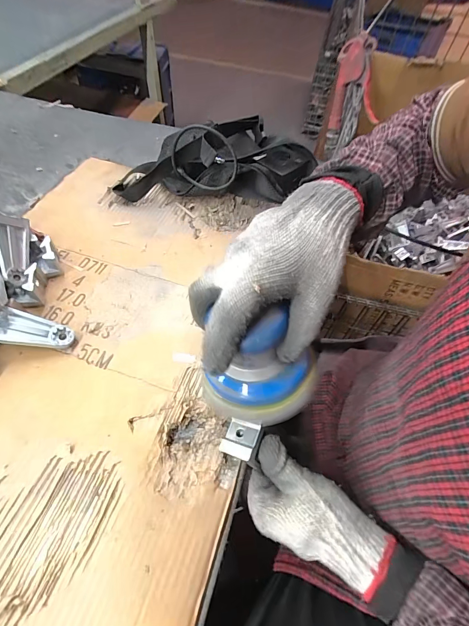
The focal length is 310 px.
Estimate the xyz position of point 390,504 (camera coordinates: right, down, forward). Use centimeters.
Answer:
(14.5, 17.8, 29.3)

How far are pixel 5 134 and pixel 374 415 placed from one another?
0.799m

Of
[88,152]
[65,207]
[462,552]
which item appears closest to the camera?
[462,552]

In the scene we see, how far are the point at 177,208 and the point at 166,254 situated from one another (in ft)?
0.333

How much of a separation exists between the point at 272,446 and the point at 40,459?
0.219 metres

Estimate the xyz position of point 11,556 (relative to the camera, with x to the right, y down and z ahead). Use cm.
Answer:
(-17.9, 19.5, 24.6)

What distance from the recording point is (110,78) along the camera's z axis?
1.468 metres

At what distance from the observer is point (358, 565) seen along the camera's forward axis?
0.266m

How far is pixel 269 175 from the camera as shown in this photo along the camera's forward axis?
0.465 m

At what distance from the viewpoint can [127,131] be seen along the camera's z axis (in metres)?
0.587

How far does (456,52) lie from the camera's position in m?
1.150

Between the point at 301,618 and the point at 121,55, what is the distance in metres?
1.818

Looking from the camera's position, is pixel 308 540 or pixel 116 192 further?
pixel 116 192

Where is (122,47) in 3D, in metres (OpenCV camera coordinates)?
(-0.481, -1.142, 1.288)

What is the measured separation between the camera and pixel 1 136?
1.911ft

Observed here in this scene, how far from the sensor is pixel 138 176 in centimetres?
52.1

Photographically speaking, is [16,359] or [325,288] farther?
[16,359]

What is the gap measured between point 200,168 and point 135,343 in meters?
0.319

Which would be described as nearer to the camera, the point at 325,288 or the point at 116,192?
the point at 325,288

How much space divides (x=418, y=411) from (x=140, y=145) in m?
0.627

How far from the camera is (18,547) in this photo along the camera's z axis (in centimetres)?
24.9

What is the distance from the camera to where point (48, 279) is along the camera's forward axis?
1.298ft

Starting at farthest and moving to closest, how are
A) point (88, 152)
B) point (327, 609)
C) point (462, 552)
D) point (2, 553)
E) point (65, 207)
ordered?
point (88, 152), point (65, 207), point (327, 609), point (2, 553), point (462, 552)
